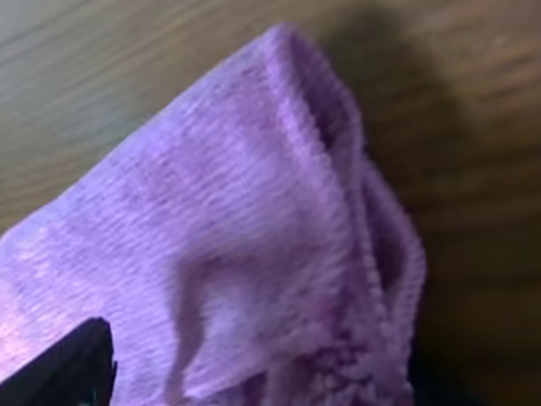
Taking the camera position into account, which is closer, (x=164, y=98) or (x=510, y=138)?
(x=510, y=138)

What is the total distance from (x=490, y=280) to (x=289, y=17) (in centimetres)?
8.6

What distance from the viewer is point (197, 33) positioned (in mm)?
152

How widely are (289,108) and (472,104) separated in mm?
39

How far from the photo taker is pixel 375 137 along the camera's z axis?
0.110m

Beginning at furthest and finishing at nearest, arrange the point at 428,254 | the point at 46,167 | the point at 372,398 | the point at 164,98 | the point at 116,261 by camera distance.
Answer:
the point at 46,167 > the point at 164,98 > the point at 116,261 > the point at 428,254 > the point at 372,398

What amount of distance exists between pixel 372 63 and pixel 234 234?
0.053 m

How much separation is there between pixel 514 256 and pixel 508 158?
0.019 meters

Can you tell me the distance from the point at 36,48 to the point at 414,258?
21.0cm

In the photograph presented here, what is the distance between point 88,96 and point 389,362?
15.6cm

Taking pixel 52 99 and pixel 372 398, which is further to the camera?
pixel 52 99

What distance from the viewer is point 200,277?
0.355 feet

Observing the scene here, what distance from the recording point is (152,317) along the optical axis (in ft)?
0.380

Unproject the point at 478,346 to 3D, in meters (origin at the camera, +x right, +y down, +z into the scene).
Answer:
(0.039, 0.027, 0.091)

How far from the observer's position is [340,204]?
88 mm

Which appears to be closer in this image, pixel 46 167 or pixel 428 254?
pixel 428 254

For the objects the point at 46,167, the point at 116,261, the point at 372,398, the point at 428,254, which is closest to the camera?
the point at 372,398

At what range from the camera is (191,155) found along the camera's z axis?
105 mm

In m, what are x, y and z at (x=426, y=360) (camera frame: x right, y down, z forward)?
(0.031, 0.031, 0.095)

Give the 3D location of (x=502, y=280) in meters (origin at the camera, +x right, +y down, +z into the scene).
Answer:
(0.043, 0.014, 0.090)

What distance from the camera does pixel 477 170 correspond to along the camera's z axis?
96 mm

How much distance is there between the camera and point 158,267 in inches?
4.47

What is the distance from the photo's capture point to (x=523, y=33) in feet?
0.314
